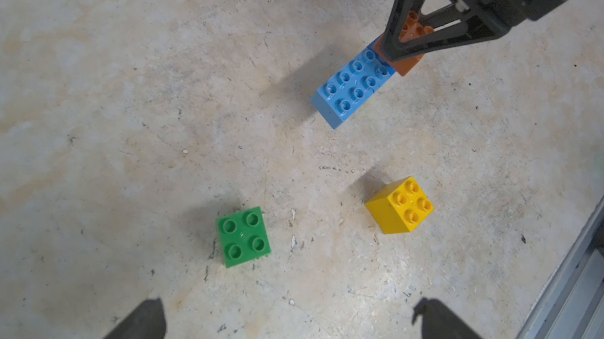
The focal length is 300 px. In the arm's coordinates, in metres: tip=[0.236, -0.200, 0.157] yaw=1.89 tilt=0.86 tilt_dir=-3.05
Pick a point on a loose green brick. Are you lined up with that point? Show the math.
Loose green brick: pixel (243, 235)
Spot straight below the gripper: (235, 279)
Offset right in the picture ≈ 0.001 m
Offset up in the picture ≈ 0.027 m
Picture right, in the arm's axes = (cos(yaw), sin(yaw)) = (cos(1.89), sin(1.89)) = (-0.314, 0.949)
Picture up, in the arm's axes = (-sin(yaw), cos(yaw)) = (-0.949, -0.314)
Move = offset right × picture right + offset up × picture up = 0.001 × (-0.314, 0.949) + 0.027 × (-0.949, -0.314) = (-0.026, -0.008) m
Goal = tip + move = (0.236, -0.200) + (-0.026, -0.008) = (0.210, -0.208) m
Length of the move = √((-0.026)² + (-0.008)²) = 0.027 m
Lined up (within 0.02 m)? 0.027 ≥ 0.02, so no
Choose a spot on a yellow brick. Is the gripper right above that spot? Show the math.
Yellow brick: pixel (398, 204)
Spot straight below the gripper: (235, 279)
Offset right in the picture ≈ 0.121 m
Offset up in the picture ≈ 0.051 m
Picture right, in the arm's axes = (cos(yaw), sin(yaw)) = (cos(1.89), sin(1.89)) = (-0.314, 0.949)
Picture up, in the arm's axes = (-sin(yaw), cos(yaw)) = (-0.949, -0.314)
Move = offset right × picture right + offset up × picture up = 0.121 × (-0.314, 0.949) + 0.051 × (-0.949, -0.314) = (-0.086, 0.099) m
Goal = tip + move = (0.236, -0.200) + (-0.086, 0.099) = (0.150, -0.101) m
Length of the move = √((-0.086)² + 0.099²) = 0.131 m
Lined up (within 0.02 m)? 0.131 ≥ 0.02, so no
